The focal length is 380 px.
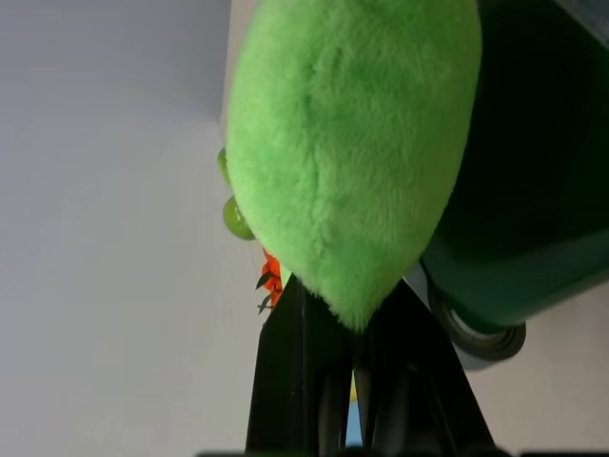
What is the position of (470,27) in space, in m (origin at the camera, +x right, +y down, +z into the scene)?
(0.027, -0.032, 0.059)

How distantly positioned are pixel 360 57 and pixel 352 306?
0.126 feet

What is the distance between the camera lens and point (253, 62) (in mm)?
61

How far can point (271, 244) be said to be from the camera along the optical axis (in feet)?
0.20

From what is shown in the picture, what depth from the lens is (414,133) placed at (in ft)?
0.19

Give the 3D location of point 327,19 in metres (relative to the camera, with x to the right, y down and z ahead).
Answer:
(0.003, -0.031, 0.055)

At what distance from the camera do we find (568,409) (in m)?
0.16

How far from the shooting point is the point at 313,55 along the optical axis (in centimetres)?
5.6

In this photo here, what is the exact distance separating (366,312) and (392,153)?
2.6 centimetres

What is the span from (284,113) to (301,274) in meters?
0.03

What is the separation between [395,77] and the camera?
0.184 feet

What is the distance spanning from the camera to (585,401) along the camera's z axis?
0.15 m

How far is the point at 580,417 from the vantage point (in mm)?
154

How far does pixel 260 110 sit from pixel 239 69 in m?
0.01

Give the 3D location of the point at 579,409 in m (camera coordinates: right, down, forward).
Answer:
(0.115, 0.075, 0.155)

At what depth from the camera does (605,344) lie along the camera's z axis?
14.1 centimetres
